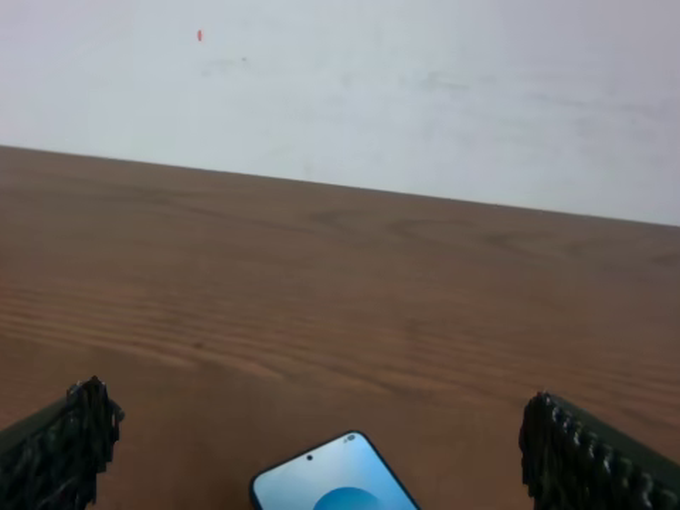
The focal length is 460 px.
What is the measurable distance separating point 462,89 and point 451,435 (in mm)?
411

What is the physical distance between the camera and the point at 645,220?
63.4cm

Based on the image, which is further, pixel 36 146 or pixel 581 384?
pixel 36 146

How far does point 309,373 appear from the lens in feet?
1.071

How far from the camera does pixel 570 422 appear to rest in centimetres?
8.7

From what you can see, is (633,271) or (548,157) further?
(548,157)

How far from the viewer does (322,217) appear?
536mm

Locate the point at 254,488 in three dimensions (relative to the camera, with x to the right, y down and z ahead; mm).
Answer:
(-46, 124, 241)

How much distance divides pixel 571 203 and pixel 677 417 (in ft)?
1.148

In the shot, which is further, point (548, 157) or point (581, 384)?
point (548, 157)

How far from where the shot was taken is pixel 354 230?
51.8 cm

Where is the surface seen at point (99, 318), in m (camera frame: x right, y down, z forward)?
(-0.186, 0.049, 0.347)

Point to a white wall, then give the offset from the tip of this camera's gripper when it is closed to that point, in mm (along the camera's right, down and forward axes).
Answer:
(357,85), offset (26, -237, 461)

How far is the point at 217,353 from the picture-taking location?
0.331 metres

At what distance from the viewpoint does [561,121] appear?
0.570 meters

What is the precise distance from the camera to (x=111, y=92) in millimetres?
570

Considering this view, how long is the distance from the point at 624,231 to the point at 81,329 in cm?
61.8

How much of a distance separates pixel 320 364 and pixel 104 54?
47.6 centimetres
